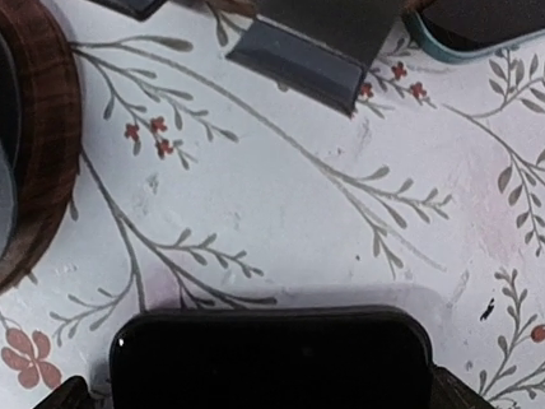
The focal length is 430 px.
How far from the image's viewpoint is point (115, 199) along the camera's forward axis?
95mm

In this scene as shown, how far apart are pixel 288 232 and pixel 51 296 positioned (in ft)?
0.195

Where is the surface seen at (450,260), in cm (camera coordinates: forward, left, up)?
(9.8, -4.3, -1.4)

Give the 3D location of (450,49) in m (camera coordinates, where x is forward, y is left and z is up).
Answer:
(0.090, -0.041, 0.035)

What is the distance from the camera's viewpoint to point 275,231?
0.096 m

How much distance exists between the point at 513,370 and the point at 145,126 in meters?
0.113

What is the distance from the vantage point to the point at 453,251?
98mm

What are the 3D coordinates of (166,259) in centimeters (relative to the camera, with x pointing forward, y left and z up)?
(9.6, 2.4, -1.3)

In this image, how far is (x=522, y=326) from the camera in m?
0.099

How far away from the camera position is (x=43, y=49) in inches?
3.38

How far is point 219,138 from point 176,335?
0.045m

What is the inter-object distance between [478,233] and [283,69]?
0.063 metres

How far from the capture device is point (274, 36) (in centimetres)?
7.7

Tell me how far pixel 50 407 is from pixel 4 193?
46 millimetres

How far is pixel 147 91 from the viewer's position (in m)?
0.095

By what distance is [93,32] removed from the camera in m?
0.094

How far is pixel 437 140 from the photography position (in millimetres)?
97

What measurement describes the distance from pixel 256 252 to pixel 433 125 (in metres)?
0.051
